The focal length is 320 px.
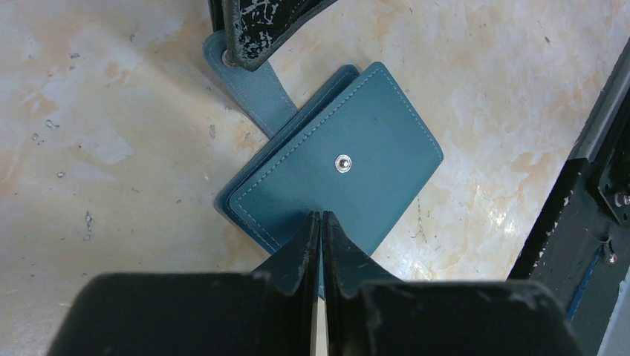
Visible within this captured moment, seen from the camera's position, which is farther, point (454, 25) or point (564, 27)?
point (564, 27)

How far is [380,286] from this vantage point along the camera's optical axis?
3.3 centimetres

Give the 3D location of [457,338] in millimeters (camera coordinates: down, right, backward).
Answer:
(15, 13, -29)

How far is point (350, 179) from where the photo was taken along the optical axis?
0.530 ft

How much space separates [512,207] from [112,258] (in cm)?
25.5

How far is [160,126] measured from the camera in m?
0.137

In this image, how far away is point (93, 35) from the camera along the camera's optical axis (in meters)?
0.127

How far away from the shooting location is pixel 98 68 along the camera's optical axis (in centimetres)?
12.7

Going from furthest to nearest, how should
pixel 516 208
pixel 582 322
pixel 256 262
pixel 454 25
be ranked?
pixel 582 322, pixel 516 208, pixel 454 25, pixel 256 262

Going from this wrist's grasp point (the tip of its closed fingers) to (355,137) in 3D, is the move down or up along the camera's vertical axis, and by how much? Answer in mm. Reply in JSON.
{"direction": "up", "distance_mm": 40}

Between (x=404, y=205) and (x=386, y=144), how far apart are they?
0.117 ft

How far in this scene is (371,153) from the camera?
16.6 centimetres

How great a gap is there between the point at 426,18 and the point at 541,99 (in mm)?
129

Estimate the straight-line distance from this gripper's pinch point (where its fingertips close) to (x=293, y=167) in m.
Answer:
0.027

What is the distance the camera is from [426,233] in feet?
0.664

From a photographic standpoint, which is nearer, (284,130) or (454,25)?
(284,130)

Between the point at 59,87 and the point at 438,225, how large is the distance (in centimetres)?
20.7

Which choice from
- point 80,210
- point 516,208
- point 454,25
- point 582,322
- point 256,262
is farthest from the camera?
point 582,322

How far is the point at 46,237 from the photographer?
0.120m

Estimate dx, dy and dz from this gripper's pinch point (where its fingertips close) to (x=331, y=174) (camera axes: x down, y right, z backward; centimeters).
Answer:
(-2.1, 0.6, -0.8)

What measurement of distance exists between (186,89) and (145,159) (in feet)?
0.117

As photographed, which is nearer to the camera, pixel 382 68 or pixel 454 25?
pixel 382 68

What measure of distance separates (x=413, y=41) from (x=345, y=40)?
4.9 centimetres

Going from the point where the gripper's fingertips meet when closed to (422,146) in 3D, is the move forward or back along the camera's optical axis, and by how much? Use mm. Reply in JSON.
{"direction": "forward", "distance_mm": 32}

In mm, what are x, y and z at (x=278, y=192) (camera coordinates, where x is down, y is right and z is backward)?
(7, -19, -147)

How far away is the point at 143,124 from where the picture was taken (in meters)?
0.134

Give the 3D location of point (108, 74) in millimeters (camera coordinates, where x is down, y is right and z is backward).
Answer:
(-42, -86, -129)
